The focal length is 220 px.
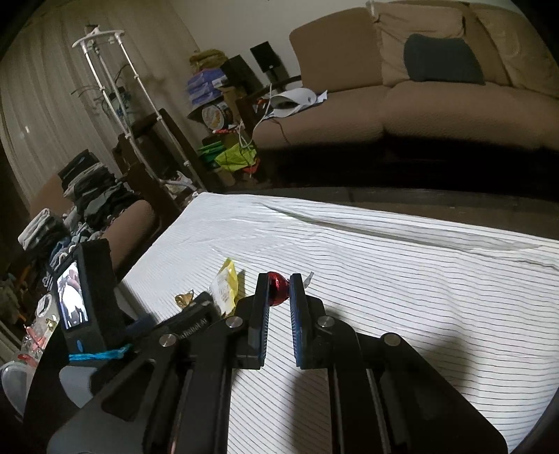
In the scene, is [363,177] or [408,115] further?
[363,177]

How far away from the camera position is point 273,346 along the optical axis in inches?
6.41

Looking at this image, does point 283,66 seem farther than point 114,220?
Yes

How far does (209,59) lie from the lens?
4.466ft

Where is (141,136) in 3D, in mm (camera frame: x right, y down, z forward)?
(-1014, -659, 1280)

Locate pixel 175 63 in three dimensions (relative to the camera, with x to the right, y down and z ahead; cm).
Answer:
(-90.7, -144.5, 135.9)

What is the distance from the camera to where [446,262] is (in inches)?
5.56

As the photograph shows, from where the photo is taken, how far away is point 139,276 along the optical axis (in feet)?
1.175

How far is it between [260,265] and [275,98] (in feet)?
2.858

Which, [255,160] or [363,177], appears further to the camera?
[255,160]

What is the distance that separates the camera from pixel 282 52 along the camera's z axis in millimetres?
1217

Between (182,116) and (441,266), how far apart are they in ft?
6.430

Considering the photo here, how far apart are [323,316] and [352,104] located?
0.842 metres

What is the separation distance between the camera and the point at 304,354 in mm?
62

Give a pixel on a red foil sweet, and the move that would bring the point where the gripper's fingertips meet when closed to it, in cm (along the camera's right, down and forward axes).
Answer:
(278,289), offset (0.0, -0.1, -1.2)

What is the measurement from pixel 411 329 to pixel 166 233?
1.594 ft

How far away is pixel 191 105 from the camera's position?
62.75 inches

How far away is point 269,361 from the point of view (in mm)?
153
